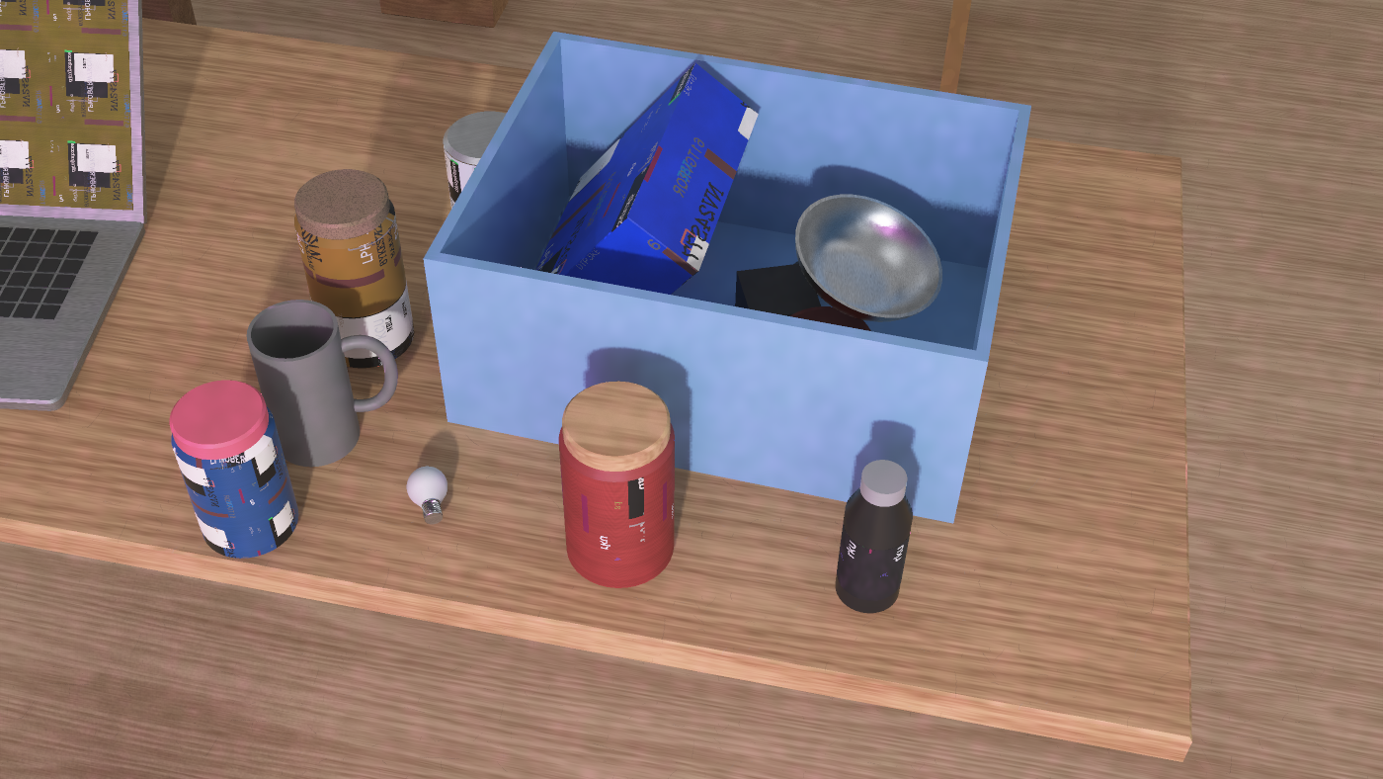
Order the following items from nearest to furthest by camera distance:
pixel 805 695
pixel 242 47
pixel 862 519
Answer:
1. pixel 862 519
2. pixel 242 47
3. pixel 805 695

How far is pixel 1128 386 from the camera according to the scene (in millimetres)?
1245

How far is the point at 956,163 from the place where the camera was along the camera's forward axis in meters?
1.270

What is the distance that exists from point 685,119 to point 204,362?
438 mm

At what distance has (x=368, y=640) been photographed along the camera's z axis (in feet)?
6.424

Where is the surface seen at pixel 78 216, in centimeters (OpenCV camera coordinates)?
(-54.2, -15.3, 135.5)

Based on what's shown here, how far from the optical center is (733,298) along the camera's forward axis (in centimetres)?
130.8

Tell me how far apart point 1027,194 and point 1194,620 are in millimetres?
828

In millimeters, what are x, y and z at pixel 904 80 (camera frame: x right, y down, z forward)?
(394, -571, 2835)

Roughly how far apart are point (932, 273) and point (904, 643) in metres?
0.313

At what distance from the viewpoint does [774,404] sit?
1101 mm

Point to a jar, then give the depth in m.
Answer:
[233, 469], 1.038 m

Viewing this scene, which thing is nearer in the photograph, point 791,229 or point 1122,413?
point 1122,413

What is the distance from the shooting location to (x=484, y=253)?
3.906 feet

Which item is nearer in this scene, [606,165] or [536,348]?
[536,348]

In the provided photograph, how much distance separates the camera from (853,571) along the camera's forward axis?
105.9 centimetres

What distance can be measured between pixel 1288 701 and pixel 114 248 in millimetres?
1468

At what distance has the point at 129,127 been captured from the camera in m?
1.338

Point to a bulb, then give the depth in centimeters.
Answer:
[428,491], 112.6 centimeters
